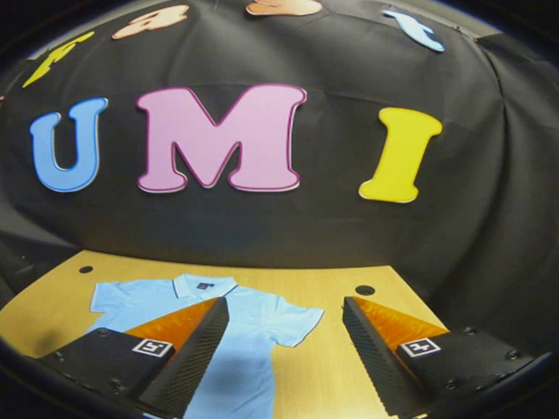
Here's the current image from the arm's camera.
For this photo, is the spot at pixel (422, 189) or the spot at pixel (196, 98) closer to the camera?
The spot at pixel (196, 98) is in front.
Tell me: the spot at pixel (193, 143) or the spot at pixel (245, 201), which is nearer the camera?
I'd say the spot at pixel (193, 143).
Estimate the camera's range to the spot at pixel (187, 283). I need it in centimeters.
That's 56.1 cm.
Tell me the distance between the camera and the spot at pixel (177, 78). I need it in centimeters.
The depth is 36.1 cm.
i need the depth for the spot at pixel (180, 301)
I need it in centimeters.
The depth is 48.5 cm.
